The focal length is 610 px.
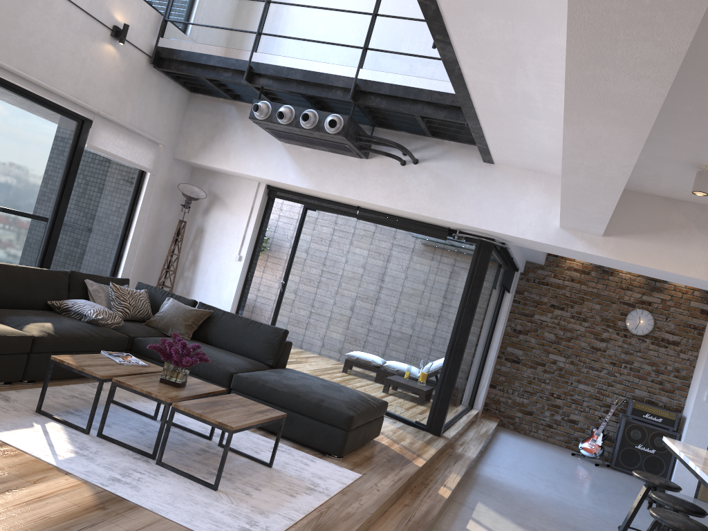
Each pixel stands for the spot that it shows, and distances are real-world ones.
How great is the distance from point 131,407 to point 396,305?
3.22 meters

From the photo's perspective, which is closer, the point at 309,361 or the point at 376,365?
the point at 376,365

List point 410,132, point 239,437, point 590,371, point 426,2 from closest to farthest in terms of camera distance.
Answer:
1. point 426,2
2. point 239,437
3. point 410,132
4. point 590,371

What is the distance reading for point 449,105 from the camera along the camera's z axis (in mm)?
5143

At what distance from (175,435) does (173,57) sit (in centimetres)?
387

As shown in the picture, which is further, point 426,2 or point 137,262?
point 137,262

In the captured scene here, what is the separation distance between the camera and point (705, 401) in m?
7.71

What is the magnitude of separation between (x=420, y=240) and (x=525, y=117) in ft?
8.37

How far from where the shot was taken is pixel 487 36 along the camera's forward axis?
3.16 metres

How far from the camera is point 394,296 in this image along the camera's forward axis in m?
6.70

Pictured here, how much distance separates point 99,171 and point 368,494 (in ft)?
13.5

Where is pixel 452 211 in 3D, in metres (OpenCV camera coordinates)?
(0.93, -0.59, 5.77)

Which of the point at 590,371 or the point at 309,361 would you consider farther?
the point at 590,371

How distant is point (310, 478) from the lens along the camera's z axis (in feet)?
12.5

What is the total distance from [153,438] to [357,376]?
3.29 m

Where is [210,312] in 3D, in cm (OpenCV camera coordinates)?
(-131, 34, 560)

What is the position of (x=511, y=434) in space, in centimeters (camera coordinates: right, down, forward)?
(220, 223, 855)

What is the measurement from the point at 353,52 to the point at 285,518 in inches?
156

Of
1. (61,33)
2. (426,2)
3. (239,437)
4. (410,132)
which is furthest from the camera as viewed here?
(410,132)

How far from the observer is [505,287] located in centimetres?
782

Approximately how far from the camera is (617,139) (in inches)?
111

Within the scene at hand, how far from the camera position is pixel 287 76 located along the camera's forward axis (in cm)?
563

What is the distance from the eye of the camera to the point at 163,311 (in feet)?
18.2
